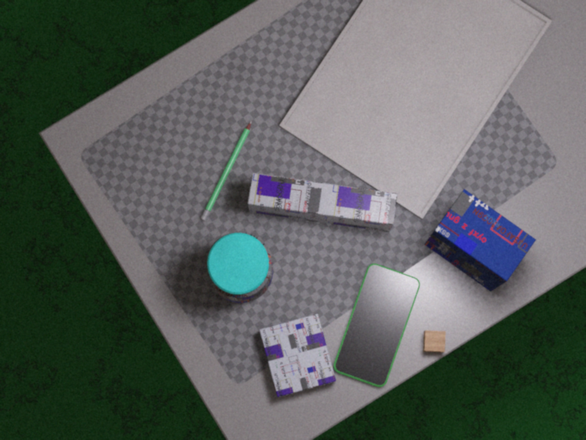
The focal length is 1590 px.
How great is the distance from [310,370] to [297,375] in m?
0.017

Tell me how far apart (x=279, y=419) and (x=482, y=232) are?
1.159 ft

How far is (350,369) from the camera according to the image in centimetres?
194.5

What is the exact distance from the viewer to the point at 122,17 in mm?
2817

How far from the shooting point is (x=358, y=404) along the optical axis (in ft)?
6.392

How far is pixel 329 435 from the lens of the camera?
8.947 ft

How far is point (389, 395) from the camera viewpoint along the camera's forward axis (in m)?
2.735

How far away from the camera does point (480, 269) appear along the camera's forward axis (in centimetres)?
185.8

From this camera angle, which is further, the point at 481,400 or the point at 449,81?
the point at 481,400

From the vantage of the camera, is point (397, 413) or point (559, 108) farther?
point (397, 413)

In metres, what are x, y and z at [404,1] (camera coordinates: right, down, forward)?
(0.141, -0.277, 2.006)

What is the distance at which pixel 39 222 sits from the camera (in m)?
2.773

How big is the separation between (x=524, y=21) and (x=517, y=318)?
86.4 centimetres

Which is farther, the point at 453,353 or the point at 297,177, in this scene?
the point at 453,353

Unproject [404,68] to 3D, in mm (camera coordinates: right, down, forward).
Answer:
(141, -190, 1995)

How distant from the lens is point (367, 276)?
1.959 meters

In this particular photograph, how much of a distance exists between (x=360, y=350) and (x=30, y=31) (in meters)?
1.138
